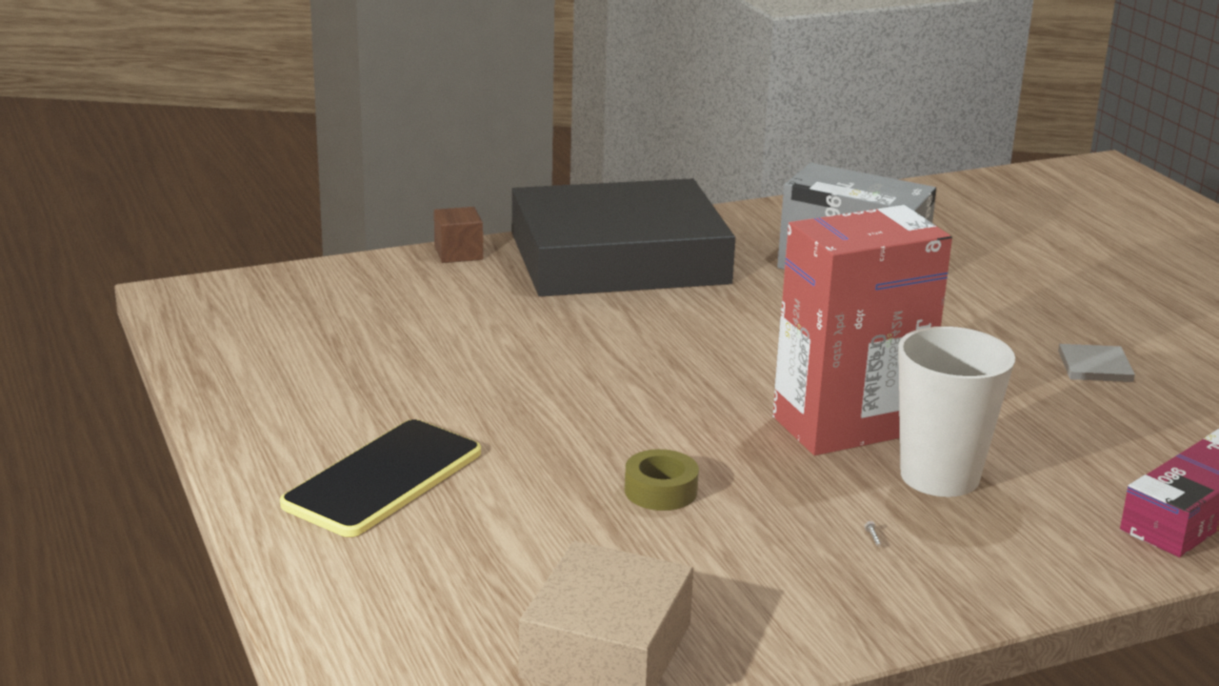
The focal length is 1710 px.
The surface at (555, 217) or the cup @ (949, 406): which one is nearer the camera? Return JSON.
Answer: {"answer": "cup @ (949, 406)"}
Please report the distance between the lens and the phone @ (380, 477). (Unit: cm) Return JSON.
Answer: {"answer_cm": 116.6}
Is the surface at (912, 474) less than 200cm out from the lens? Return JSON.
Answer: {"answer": true}
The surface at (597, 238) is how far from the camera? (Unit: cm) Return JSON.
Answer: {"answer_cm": 145.4}
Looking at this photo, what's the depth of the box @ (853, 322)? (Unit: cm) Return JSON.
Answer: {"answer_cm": 118.7}
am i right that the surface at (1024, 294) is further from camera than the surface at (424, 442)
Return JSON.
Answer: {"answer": true}
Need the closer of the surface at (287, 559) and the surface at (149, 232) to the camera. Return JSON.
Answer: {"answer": "surface at (287, 559)"}
